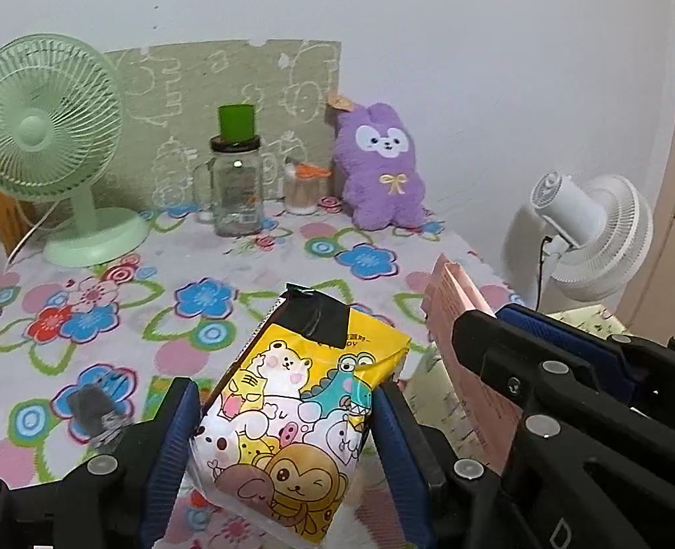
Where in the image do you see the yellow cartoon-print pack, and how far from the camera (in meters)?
(302, 420), 0.105 meters

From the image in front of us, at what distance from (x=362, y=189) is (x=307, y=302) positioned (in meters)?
0.51

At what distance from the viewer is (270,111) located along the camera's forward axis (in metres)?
0.64

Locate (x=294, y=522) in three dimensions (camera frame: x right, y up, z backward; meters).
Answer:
(-0.009, -0.063, -0.090)

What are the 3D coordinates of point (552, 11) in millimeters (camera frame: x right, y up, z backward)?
(486, 558, -656)

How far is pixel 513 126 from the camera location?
778mm

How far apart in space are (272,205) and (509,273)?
63.9 centimetres

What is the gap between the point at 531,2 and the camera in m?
0.64

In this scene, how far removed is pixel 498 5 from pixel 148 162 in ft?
2.38

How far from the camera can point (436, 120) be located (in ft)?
2.39

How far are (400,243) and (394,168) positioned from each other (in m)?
0.12

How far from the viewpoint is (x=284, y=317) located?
0.13 m

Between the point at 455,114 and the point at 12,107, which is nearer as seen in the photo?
the point at 12,107

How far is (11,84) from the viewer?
30.7 centimetres

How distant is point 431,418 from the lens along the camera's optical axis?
0.831 feet

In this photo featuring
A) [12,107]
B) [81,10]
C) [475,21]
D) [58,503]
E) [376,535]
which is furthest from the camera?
[475,21]

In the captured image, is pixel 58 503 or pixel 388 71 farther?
pixel 388 71

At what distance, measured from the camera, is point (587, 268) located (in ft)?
2.36
